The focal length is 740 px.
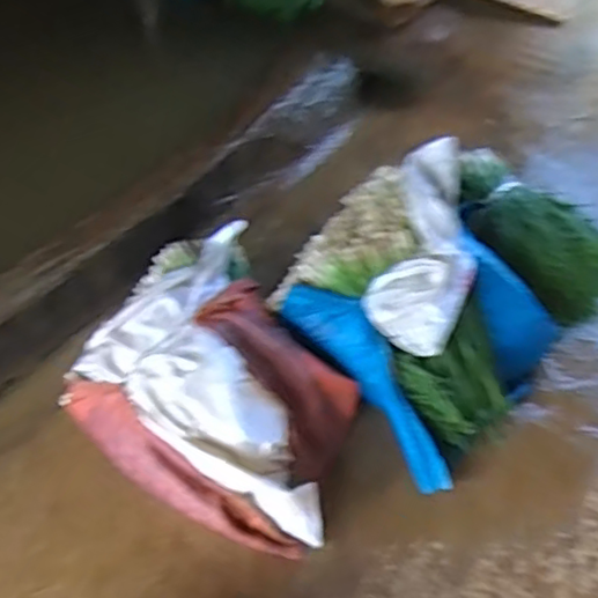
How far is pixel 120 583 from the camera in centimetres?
144.0

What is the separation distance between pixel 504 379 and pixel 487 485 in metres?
0.25

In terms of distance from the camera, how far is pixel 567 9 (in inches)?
96.43

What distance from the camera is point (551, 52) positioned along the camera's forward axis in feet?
7.94

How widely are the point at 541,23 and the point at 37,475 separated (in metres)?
2.05

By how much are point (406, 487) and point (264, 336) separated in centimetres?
45.2

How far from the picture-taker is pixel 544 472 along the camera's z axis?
1606 mm

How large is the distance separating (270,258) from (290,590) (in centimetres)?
90.7

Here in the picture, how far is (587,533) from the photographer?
4.967 ft

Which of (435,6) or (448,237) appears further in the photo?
(435,6)

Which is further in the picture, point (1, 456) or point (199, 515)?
point (1, 456)

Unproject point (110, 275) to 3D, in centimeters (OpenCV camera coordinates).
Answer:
(-49.7, -6.1, 193.3)

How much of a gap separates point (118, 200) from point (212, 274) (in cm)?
57.7

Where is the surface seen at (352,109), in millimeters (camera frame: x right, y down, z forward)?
(173, -621, 2458)

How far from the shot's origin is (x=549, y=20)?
244.9cm

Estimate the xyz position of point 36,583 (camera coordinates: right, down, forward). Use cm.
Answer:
(-53.0, 57.4, 144.9)

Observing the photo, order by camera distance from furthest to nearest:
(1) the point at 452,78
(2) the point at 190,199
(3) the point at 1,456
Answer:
(1) the point at 452,78
(2) the point at 190,199
(3) the point at 1,456

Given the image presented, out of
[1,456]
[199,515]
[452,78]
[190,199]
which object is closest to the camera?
[199,515]

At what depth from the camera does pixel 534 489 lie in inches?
62.04

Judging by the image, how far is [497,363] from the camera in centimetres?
167.7

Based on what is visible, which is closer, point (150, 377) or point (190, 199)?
point (150, 377)

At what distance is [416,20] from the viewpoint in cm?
244.4

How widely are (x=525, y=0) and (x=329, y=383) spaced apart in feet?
5.29
